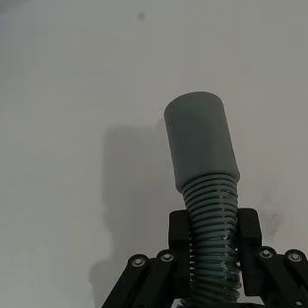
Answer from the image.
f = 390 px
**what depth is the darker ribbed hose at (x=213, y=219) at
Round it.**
Roughly 16 centimeters.

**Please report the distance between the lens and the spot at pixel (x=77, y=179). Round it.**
The depth is 19 centimeters.

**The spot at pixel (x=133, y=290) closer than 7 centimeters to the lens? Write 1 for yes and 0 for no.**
0

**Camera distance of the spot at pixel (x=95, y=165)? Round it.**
19 centimeters from the camera.

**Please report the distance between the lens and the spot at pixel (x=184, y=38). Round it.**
It's roughly 21 centimeters from the lens.

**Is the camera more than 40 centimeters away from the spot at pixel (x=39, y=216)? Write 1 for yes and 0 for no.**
0

